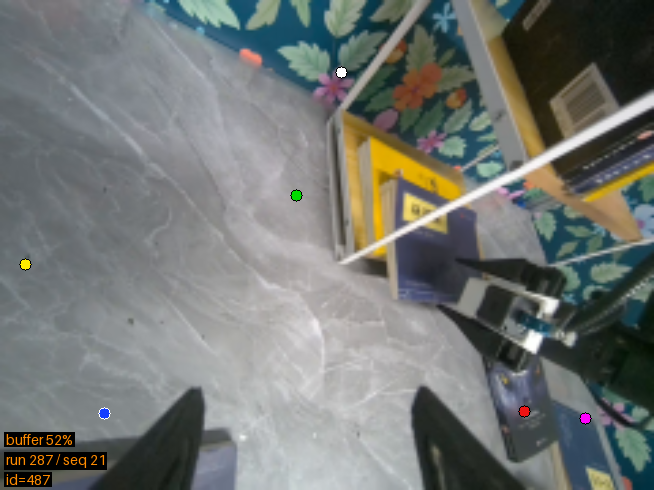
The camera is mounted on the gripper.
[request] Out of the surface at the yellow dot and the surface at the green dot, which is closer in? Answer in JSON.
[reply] {"value": "surface at the yellow dot"}
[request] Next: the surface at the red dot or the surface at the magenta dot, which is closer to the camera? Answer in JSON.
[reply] {"value": "surface at the red dot"}
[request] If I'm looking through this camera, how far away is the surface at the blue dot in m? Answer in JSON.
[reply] {"value_m": 0.175}
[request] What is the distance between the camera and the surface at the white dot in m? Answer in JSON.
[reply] {"value_m": 0.425}
